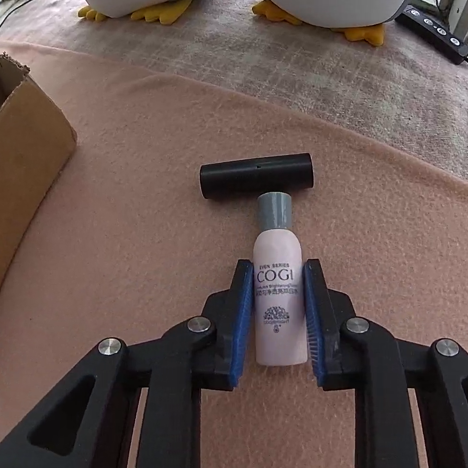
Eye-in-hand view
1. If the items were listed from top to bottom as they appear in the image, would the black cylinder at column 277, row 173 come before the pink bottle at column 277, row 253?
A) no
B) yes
B) yes
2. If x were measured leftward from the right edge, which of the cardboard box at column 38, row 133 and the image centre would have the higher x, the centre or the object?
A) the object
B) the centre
A) the object
